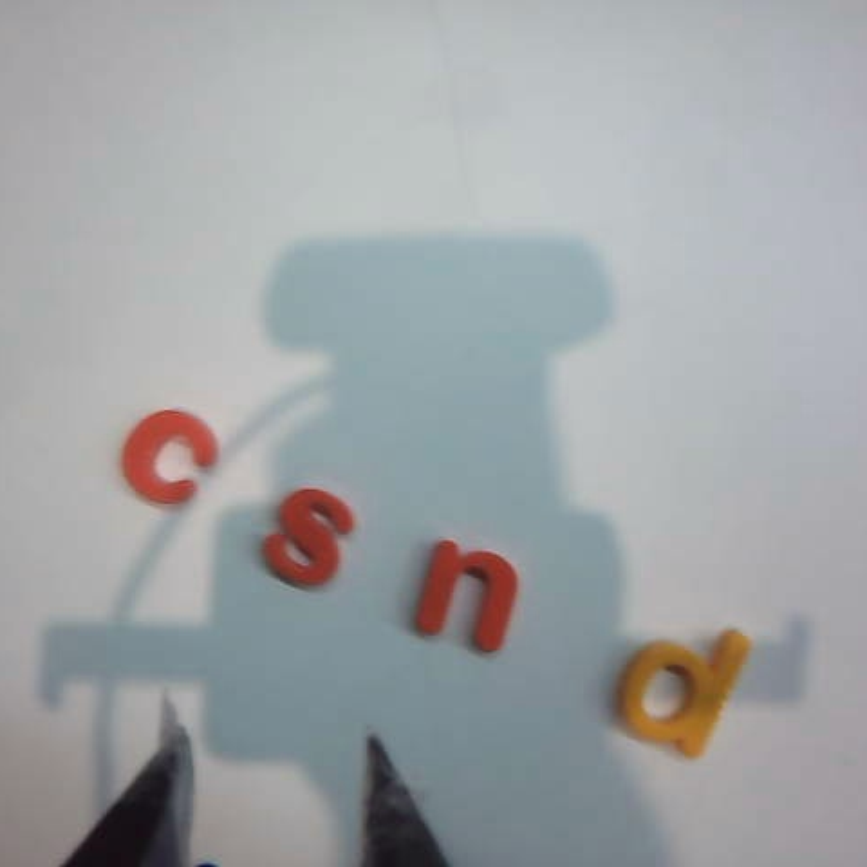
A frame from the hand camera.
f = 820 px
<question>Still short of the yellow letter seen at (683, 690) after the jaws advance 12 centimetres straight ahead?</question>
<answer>no</answer>
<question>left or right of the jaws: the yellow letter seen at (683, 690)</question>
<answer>right</answer>
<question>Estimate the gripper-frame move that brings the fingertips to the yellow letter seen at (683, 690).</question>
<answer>right: 8.8 centimetres / down: 7.6 centimetres / forward: 7.7 centimetres</answer>
